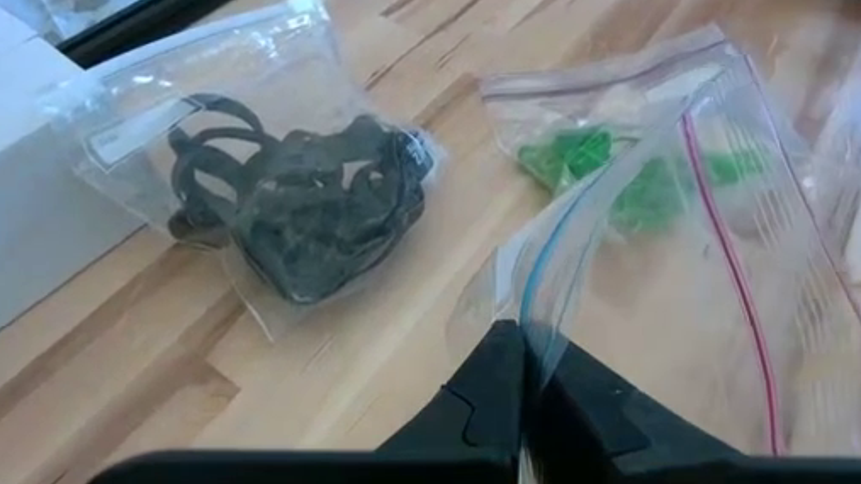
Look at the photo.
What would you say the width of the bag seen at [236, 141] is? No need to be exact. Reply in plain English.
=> Just about 15 centimetres.
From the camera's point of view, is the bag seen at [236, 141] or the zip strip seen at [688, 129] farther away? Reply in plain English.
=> Probably the zip strip.
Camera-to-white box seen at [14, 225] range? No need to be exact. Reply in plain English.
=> 24 centimetres or so.
